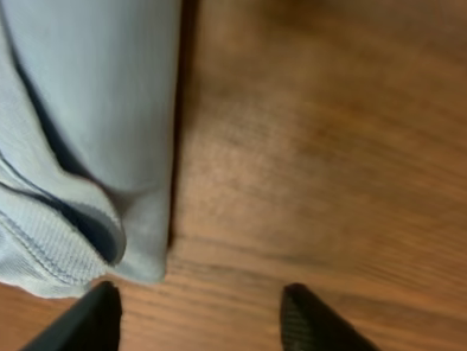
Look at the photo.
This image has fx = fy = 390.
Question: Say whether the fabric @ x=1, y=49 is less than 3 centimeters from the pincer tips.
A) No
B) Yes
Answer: A

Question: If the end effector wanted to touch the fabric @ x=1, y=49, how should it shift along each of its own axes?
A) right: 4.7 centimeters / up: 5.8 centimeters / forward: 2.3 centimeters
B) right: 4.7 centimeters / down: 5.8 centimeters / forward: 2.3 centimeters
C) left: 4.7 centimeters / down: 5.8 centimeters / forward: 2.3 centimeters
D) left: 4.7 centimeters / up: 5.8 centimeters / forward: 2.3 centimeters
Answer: D

